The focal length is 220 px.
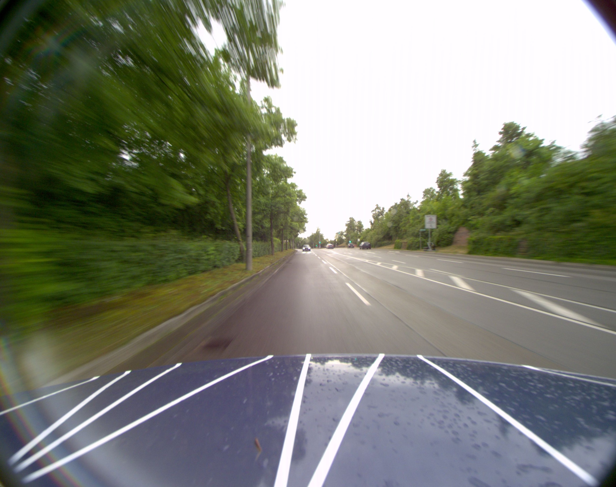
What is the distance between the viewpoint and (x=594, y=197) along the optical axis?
11.0m

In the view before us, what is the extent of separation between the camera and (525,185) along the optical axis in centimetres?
1602

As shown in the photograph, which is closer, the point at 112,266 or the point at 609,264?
the point at 112,266

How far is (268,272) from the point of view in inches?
473

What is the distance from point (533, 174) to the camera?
1673 cm

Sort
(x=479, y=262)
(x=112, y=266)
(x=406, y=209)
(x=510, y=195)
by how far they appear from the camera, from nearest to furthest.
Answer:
(x=112, y=266) → (x=479, y=262) → (x=510, y=195) → (x=406, y=209)

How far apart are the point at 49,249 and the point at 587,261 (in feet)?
61.3

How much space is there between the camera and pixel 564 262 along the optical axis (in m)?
11.1

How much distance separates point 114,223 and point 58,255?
23.3 feet

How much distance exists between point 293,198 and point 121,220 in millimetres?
12424

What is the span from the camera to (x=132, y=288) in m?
4.92

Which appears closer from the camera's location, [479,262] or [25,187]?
[25,187]

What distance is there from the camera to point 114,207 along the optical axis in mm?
10500

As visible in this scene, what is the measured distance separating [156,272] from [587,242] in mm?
18295

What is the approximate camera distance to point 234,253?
442 inches

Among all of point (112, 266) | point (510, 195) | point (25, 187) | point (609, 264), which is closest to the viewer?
point (112, 266)

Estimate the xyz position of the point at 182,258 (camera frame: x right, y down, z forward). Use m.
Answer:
(-3.96, 0.38, 6.75)

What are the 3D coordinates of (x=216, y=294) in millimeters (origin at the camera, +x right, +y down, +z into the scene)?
(-2582, 1347, 6002)

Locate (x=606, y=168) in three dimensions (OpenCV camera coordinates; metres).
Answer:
(14.57, -3.82, 10.61)

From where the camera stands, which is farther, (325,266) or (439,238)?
(439,238)

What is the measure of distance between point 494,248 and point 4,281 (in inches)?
872

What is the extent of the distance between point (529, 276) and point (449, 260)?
7.62 meters

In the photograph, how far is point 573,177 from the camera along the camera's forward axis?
12.3 metres
